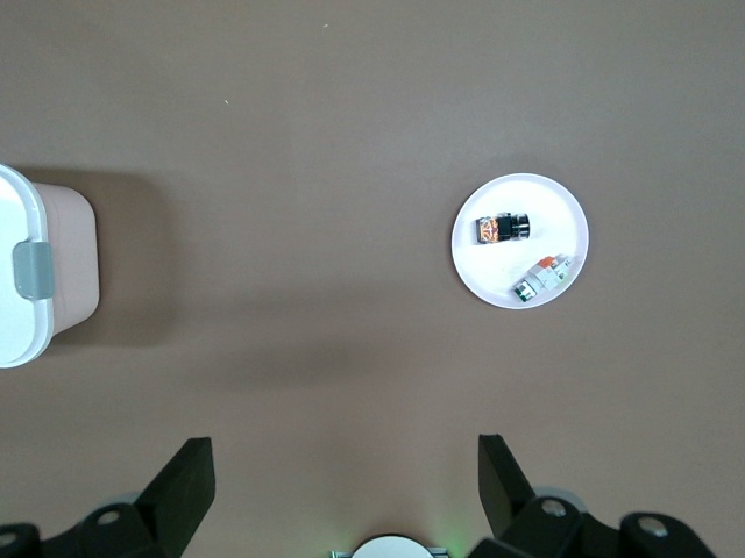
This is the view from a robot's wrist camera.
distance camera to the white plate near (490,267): 632 millimeters.
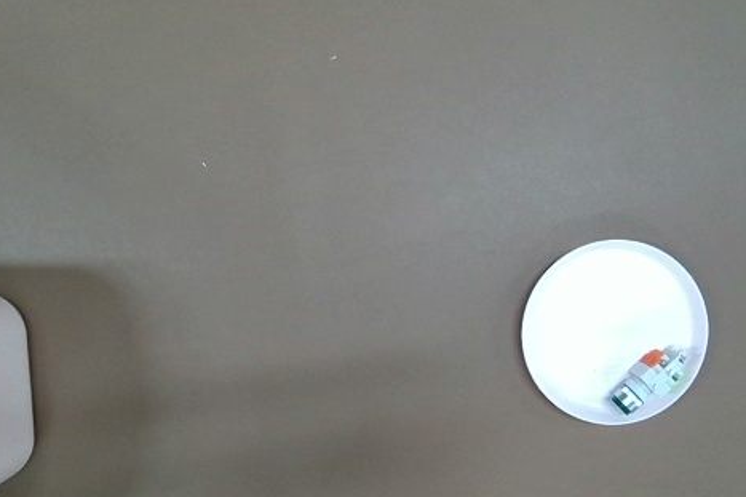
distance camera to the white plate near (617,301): 620 millimeters.
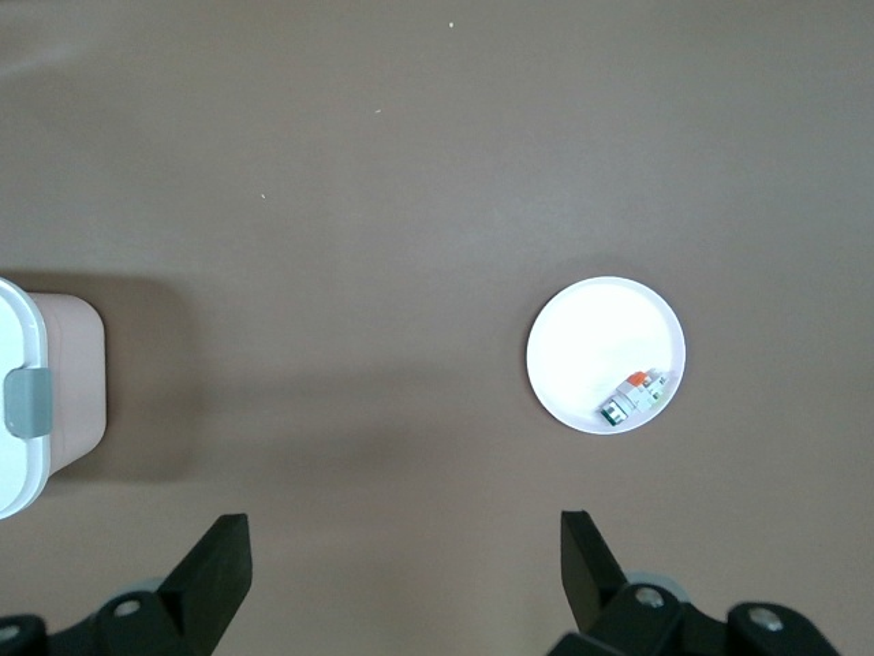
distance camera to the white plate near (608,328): 624 millimeters.
